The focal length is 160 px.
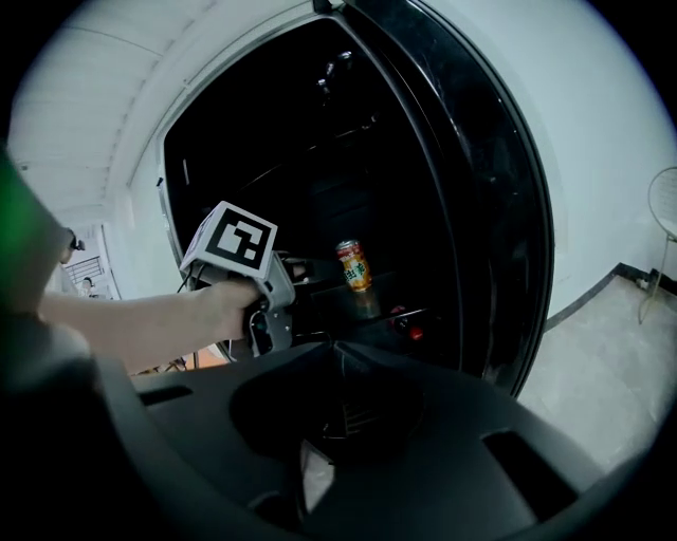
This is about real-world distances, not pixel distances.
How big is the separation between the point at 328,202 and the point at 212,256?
0.372 metres

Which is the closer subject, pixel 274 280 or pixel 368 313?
pixel 274 280

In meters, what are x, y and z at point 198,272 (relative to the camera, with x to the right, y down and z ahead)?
(-0.150, 0.004, 0.139)

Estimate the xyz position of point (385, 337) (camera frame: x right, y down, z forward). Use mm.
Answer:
(142, 210, 451)

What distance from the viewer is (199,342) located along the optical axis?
10.9cm

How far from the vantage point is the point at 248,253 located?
0.452ft

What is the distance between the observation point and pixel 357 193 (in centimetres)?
41.2

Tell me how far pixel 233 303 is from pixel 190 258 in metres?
0.058

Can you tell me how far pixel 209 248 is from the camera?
11.3 centimetres

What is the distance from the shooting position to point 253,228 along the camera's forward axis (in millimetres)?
149

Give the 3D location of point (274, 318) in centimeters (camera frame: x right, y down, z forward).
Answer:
(-7.0, 5.5, 16.4)

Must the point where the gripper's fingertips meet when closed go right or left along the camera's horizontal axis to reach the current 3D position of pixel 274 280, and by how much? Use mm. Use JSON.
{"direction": "left", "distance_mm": 58}

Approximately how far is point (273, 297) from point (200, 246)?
80 millimetres

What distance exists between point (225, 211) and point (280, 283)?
9.0 cm

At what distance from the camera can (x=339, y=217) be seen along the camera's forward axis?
1.443ft

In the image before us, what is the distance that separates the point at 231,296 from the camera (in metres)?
0.135

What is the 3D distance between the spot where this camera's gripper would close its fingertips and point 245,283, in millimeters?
101

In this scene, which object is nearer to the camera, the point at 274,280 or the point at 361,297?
the point at 274,280

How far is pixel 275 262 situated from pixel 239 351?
11.5 centimetres

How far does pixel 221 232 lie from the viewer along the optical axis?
4.88 inches

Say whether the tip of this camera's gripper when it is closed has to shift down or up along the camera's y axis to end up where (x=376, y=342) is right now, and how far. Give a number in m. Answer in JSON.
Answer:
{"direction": "down", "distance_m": 0.180}

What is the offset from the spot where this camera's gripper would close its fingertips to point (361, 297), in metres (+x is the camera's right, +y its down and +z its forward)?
(0.074, 0.034, 0.362)

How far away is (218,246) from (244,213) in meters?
0.047

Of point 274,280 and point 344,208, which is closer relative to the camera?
point 274,280

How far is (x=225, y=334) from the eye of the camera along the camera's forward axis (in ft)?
0.429
